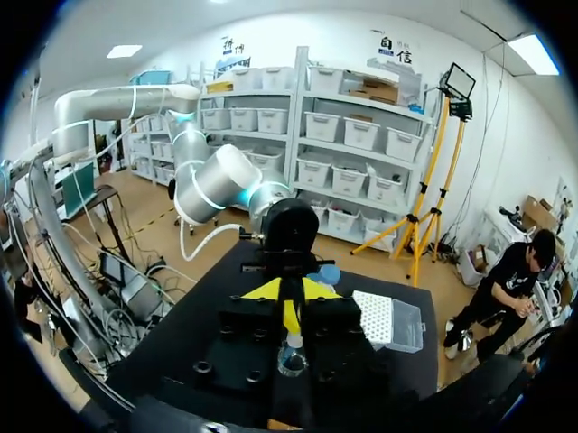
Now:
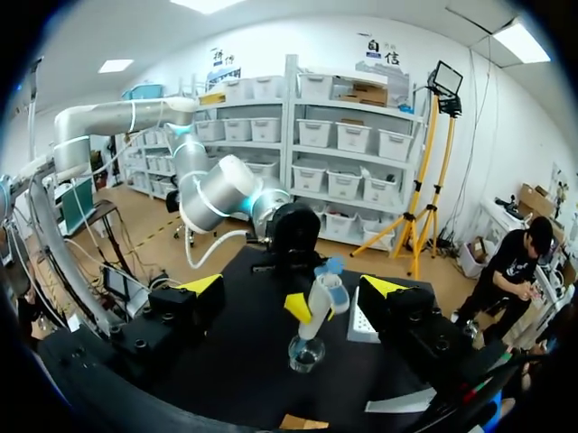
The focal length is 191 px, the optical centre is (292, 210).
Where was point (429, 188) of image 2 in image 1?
[434, 191]
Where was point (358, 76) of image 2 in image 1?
[370, 72]
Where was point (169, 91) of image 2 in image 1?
[177, 78]
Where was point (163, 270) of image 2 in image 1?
[162, 257]
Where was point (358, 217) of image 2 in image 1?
[360, 215]
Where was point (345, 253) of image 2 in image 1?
[345, 251]
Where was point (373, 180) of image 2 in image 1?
[378, 179]
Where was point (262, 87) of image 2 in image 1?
[271, 78]
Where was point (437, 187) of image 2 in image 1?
[443, 190]
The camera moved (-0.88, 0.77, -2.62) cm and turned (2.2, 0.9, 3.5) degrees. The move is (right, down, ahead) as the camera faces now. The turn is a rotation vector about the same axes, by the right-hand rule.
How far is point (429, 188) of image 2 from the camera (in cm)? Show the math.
In image 1: (434, 191)
Lens distortion: too large to triangulate
Depth ≈ 170.8 cm
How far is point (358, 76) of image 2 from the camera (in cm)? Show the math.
In image 1: (370, 72)
Lens distortion: too large to triangulate
Depth ≈ 122.3 cm
